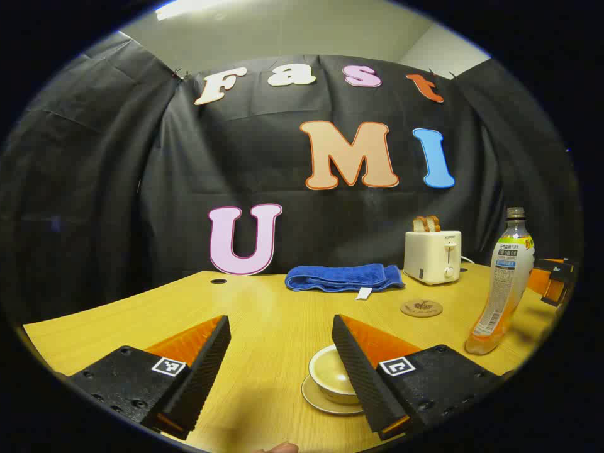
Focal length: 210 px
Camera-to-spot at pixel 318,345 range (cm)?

23.1

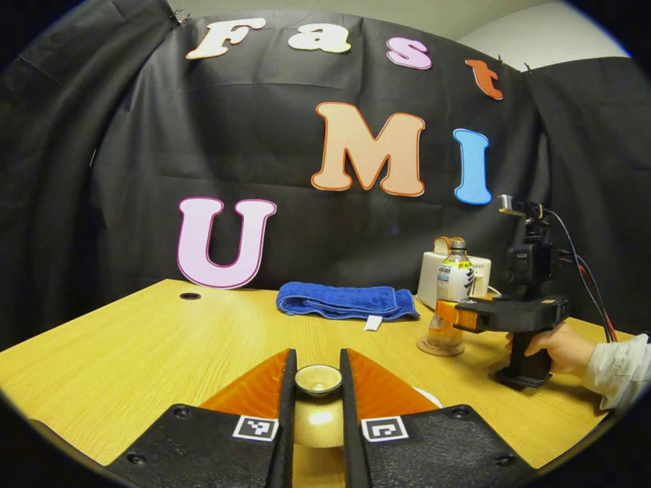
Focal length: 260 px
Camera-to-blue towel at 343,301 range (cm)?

58.0

